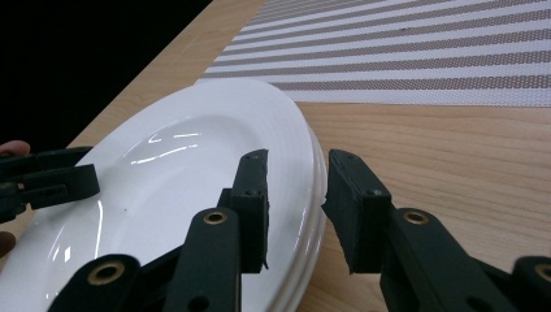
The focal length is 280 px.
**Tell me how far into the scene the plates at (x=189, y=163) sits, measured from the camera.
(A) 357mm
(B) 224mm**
B

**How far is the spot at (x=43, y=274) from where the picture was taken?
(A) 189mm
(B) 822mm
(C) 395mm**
A

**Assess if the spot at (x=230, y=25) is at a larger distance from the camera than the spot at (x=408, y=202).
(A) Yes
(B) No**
A

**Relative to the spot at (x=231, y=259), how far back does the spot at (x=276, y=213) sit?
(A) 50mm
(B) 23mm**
A

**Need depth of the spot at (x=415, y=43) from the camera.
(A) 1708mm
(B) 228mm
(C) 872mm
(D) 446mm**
B

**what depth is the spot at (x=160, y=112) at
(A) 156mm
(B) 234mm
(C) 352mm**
B

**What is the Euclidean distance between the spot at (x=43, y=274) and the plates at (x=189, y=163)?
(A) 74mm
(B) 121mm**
B

